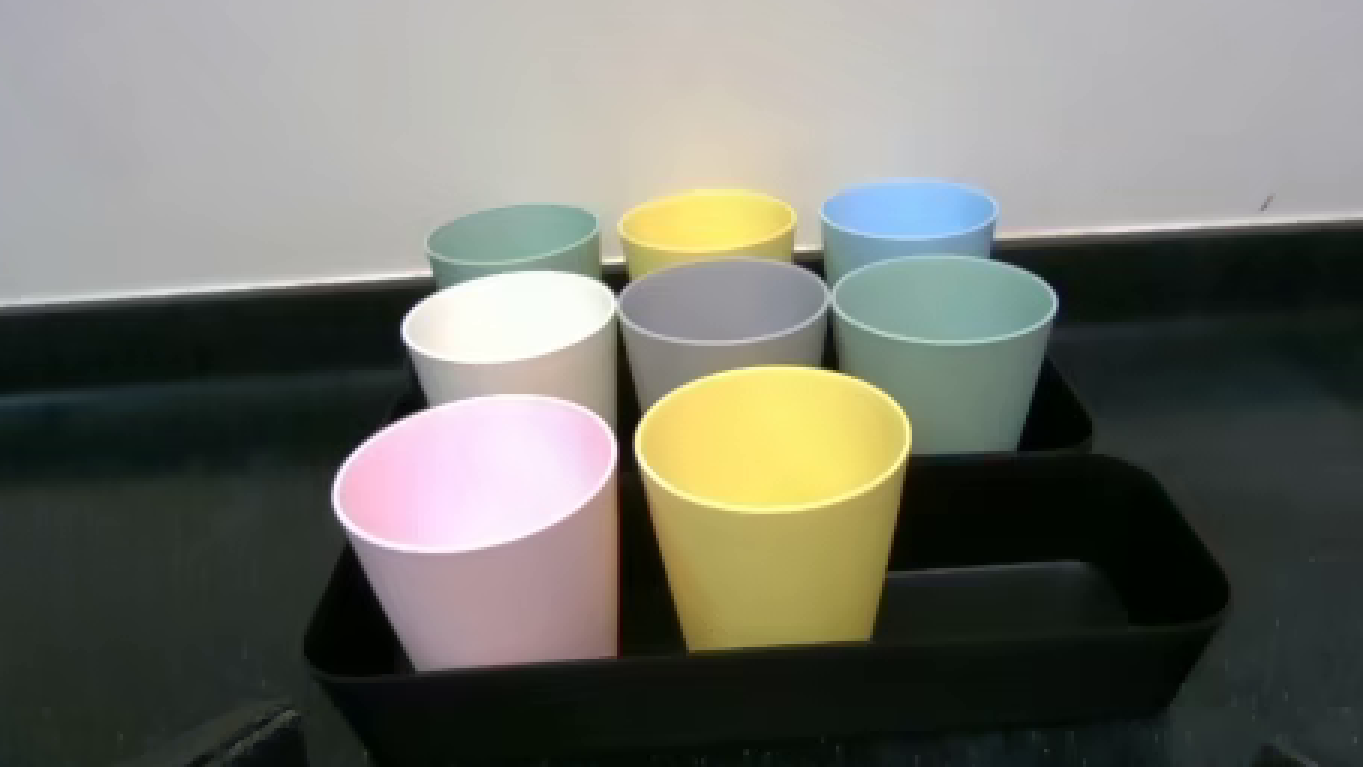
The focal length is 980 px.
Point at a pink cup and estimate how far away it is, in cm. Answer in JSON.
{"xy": [497, 579], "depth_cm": 25.2}
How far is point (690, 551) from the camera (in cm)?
27.2
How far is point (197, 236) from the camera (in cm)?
52.8
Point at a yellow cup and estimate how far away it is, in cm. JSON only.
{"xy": [774, 443], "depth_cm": 33.1}
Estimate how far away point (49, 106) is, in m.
0.492
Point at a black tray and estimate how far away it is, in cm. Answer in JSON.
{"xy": [1054, 588], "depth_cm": 35.5}
